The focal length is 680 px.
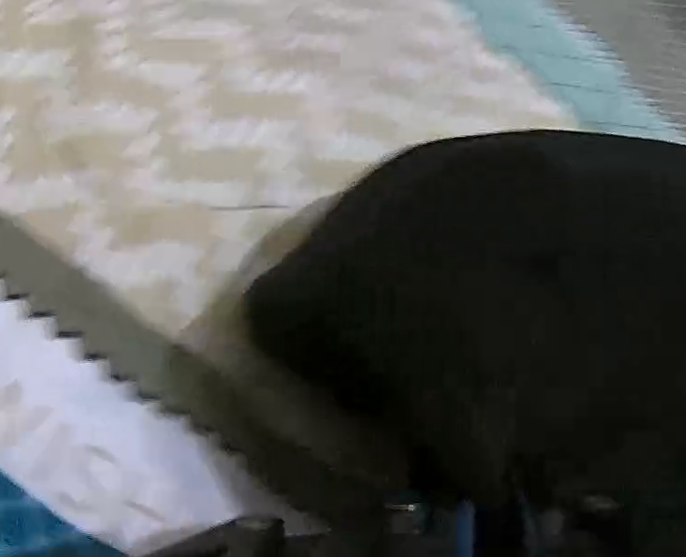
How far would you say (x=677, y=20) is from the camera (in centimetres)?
51.0

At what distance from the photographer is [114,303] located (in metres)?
0.18

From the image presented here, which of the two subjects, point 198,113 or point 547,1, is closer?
point 198,113

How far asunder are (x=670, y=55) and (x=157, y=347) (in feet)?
1.57

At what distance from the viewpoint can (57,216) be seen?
181mm

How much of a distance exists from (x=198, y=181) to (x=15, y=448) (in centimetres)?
9.9

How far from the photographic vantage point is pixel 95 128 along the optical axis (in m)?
0.20

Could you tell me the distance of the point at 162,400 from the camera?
0.17 metres

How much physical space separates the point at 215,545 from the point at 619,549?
0.06 metres

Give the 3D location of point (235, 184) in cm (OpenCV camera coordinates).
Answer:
(-3.5, -3.0, 21.8)

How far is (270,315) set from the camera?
181mm

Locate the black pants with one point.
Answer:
(577, 308)

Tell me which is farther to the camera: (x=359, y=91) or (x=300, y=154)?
(x=359, y=91)

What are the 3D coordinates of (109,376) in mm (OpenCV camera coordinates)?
(-62, 24, 171)

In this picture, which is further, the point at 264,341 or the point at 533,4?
the point at 533,4

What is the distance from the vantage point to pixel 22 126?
7.36 inches

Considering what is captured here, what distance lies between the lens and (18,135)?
18.5 cm

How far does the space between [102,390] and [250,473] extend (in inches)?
1.80
